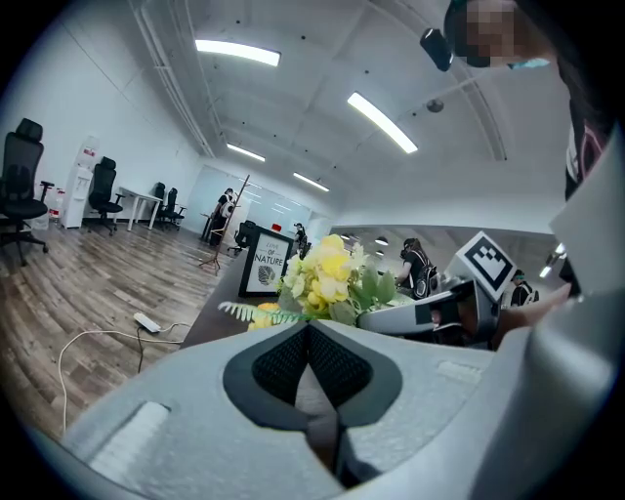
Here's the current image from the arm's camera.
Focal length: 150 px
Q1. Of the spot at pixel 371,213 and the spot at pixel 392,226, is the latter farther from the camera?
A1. No

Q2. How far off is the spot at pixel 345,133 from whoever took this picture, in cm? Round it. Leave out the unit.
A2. 279

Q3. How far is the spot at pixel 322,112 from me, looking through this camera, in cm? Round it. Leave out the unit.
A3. 246

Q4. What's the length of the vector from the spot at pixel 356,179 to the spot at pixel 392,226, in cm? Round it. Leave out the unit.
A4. 193

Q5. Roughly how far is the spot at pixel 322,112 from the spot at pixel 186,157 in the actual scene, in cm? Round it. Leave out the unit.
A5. 399

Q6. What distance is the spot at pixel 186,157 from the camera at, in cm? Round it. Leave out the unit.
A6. 317

